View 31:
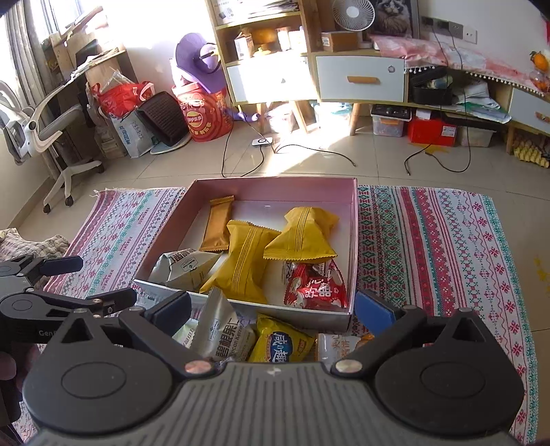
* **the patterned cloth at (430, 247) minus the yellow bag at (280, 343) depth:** 7.5 cm
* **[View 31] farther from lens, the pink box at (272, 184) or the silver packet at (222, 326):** The pink box
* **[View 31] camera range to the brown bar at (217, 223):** 36.0 cm
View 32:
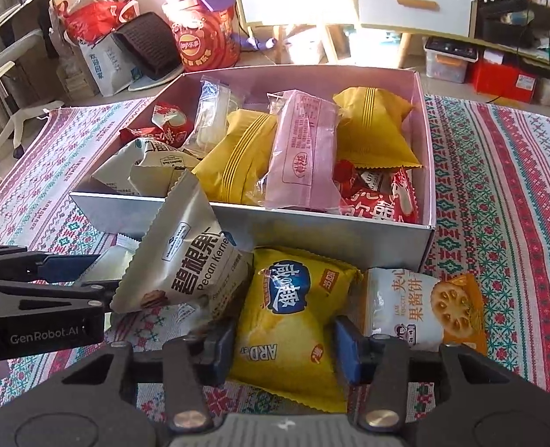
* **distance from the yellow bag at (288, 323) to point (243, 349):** 2.3 cm
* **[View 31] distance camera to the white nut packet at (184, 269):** 27.0 cm
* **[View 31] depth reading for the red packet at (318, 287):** 24.1 cm
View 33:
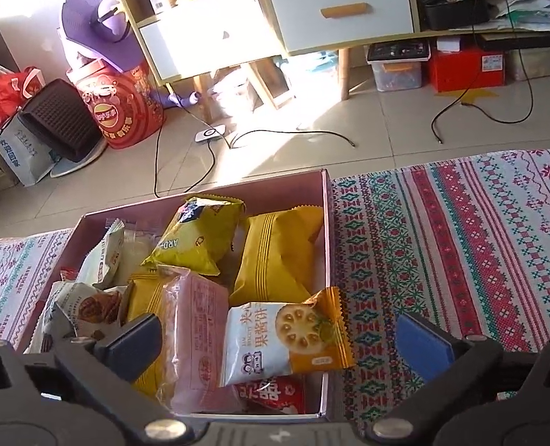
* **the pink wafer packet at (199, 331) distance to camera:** 21.2 cm
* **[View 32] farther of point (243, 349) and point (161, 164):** Point (161, 164)
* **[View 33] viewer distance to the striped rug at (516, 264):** 24.1 cm
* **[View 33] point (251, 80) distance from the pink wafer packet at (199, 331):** 102.7 cm
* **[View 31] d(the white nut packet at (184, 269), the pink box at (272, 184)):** 17.7 cm
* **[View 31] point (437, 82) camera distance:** 72.2 cm
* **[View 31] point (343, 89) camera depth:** 90.8 cm
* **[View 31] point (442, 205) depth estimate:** 32.4 cm
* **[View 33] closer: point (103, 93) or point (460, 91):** Point (460, 91)
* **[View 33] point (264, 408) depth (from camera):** 19.1 cm
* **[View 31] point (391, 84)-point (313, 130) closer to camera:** Point (391, 84)
